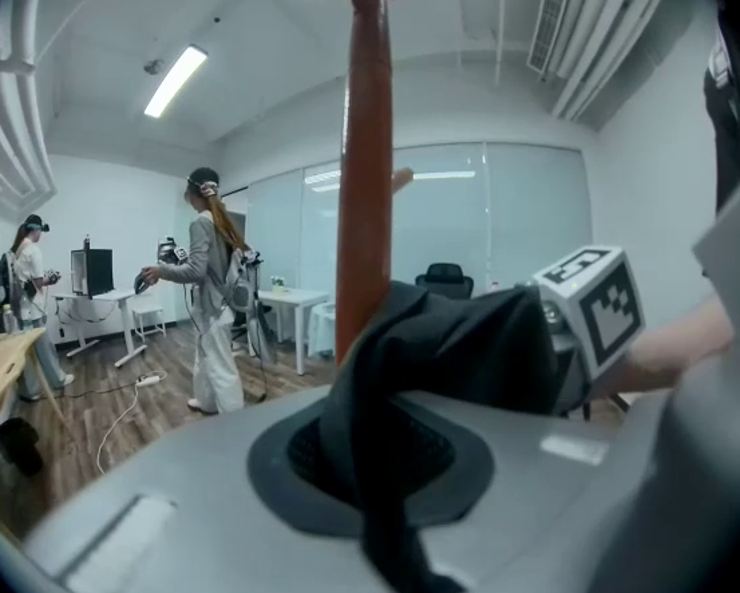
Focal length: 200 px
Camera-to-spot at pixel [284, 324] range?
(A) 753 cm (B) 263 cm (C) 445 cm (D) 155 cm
B

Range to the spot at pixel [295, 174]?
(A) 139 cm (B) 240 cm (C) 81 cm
B

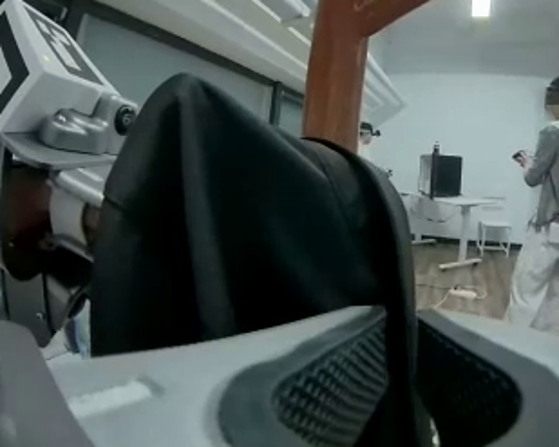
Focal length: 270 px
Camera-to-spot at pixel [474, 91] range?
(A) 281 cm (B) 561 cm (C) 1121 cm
A

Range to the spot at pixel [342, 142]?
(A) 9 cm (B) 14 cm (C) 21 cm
B

